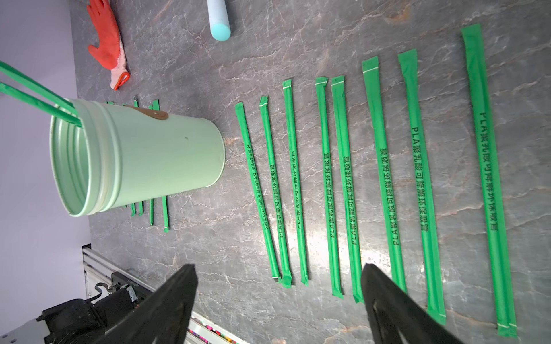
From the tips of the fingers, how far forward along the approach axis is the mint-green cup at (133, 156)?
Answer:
about 10.7 cm
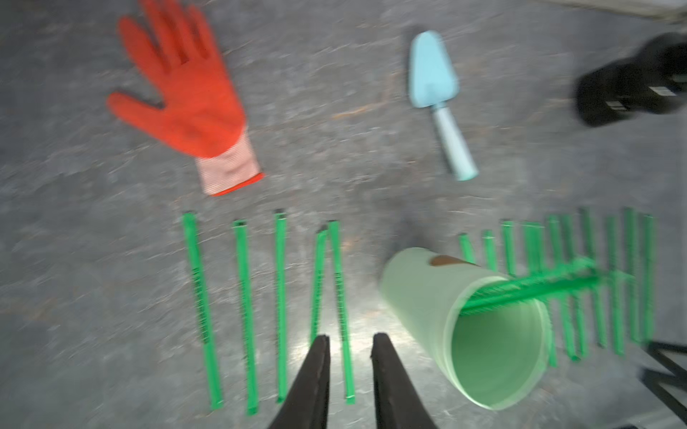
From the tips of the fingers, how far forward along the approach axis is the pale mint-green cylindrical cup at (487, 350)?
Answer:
about 10.7 cm
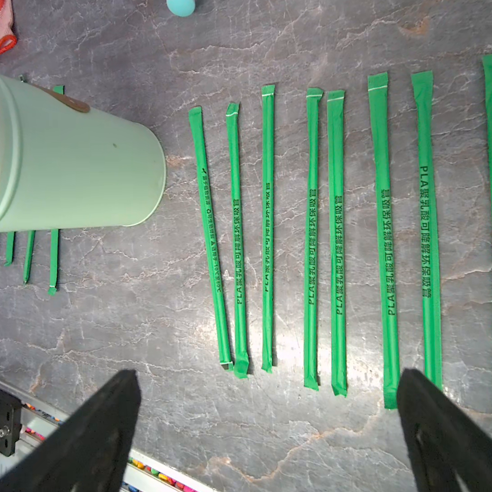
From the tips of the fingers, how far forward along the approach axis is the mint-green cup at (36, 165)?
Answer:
about 12.6 cm
